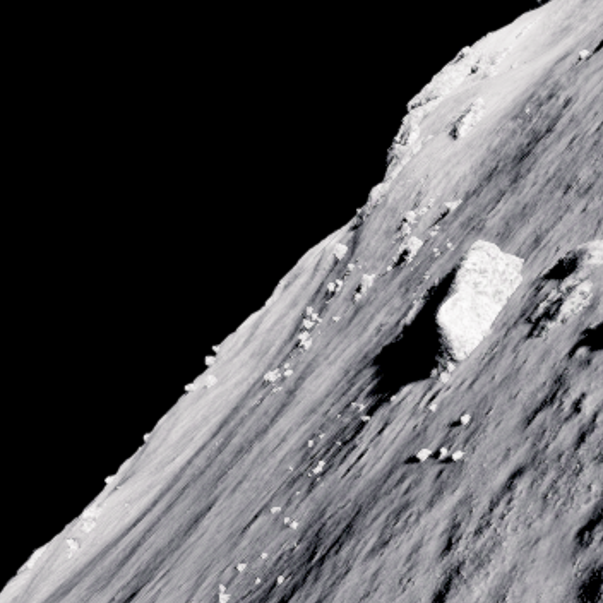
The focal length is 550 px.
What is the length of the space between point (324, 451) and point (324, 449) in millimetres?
254

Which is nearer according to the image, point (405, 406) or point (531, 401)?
point (531, 401)

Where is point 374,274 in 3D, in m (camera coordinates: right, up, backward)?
(9.32, 2.88, -68.75)

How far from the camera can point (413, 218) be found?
74.9 m

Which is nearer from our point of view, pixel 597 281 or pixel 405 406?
pixel 597 281

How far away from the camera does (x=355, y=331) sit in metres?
46.5

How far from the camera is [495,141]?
69355 mm

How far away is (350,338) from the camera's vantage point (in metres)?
45.7

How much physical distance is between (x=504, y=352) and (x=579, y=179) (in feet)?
47.8

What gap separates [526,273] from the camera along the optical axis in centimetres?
2009

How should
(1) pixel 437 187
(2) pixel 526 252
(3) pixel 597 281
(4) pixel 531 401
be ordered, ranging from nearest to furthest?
(4) pixel 531 401 → (3) pixel 597 281 → (2) pixel 526 252 → (1) pixel 437 187

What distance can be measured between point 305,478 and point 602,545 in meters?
16.1

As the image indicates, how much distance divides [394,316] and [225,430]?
42.0 m

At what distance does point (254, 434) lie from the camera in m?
46.1

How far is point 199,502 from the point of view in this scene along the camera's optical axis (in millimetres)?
39948

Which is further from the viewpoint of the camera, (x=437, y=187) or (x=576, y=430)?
(x=437, y=187)

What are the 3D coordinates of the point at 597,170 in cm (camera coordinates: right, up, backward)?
(1326, 573, -2430)

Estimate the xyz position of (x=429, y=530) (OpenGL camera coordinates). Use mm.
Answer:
(2635, -4732, -10527)

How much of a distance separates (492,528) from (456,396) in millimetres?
6727

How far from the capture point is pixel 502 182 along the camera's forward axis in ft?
144

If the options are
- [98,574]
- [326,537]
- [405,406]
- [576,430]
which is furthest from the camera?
[98,574]

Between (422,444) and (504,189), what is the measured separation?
30855 millimetres

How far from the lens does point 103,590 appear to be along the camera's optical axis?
1694 inches
